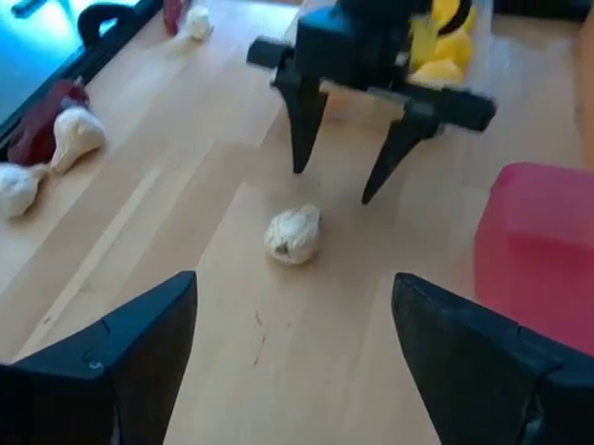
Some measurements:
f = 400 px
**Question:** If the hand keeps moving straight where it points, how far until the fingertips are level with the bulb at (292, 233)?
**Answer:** roughly 0.179m

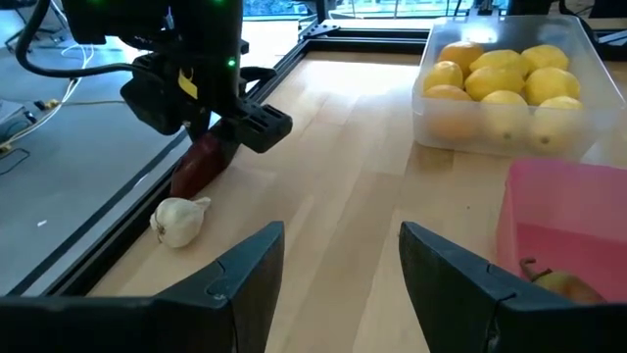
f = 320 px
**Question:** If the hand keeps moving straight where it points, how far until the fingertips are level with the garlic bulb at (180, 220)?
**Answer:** roughly 0.167m

